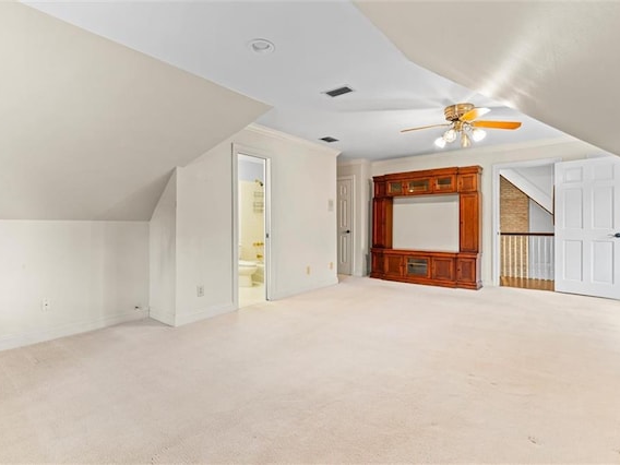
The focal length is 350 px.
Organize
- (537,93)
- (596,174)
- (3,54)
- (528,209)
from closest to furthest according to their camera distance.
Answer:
(537,93), (3,54), (596,174), (528,209)

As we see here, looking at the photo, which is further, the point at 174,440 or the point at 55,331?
the point at 55,331

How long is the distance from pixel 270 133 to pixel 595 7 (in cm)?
415

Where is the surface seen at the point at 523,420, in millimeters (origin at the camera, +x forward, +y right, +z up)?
(1896, 1148, -1015)

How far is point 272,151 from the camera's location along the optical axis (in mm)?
4803

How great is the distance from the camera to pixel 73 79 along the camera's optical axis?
2274 millimetres

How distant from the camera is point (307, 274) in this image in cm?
546

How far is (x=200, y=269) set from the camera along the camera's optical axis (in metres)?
3.87

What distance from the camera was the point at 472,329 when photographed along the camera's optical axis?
11.5ft

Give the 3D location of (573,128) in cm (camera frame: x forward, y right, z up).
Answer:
(187, 140, 55)

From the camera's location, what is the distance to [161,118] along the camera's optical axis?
9.59 feet

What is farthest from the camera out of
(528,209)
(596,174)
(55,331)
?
(528,209)

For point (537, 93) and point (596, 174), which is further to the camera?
point (596, 174)

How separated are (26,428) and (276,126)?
3.77m

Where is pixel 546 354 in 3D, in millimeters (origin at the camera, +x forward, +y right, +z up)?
(2853, 1910, -985)

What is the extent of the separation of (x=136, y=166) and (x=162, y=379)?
2000 millimetres

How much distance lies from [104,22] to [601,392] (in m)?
3.80

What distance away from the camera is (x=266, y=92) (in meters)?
3.19

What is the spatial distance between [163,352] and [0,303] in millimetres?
1520

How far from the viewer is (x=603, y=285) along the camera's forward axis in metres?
4.91

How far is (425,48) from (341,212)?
219 inches

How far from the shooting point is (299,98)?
3410 millimetres

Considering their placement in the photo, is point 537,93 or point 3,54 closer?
point 537,93
